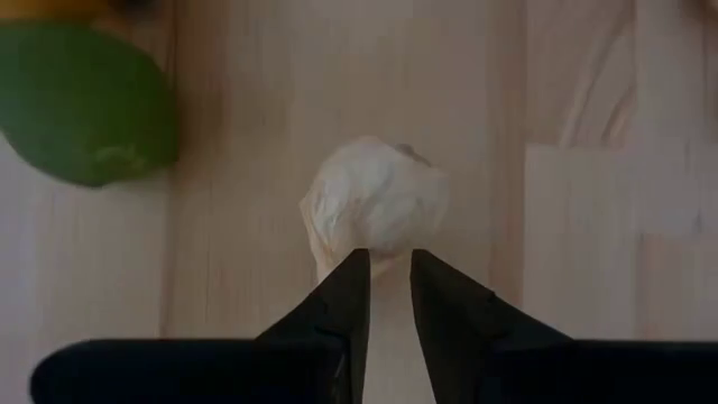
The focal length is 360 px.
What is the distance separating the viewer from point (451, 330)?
2.84 inches

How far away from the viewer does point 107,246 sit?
138 mm

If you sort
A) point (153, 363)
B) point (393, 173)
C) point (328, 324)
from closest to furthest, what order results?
1. point (153, 363)
2. point (328, 324)
3. point (393, 173)

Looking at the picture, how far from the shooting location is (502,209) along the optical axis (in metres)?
0.147

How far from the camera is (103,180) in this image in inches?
4.60

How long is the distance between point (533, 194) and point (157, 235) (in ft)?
0.492

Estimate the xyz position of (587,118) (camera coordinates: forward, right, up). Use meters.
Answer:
(0.150, 0.094, 0.036)

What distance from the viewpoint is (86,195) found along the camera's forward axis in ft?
0.455

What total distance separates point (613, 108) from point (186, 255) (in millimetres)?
184

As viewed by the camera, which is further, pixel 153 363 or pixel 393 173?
pixel 393 173

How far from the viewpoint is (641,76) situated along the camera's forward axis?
152 mm

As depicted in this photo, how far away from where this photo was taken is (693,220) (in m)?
0.151

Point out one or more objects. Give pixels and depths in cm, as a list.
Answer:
- green fruit (84, 103): 10.4 cm

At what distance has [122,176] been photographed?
119 millimetres

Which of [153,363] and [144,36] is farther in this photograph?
[144,36]

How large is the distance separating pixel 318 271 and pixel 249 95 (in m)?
0.074

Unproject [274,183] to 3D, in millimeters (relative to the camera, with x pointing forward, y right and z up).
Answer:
(143, -34, 9)

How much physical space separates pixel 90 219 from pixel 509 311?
150 mm
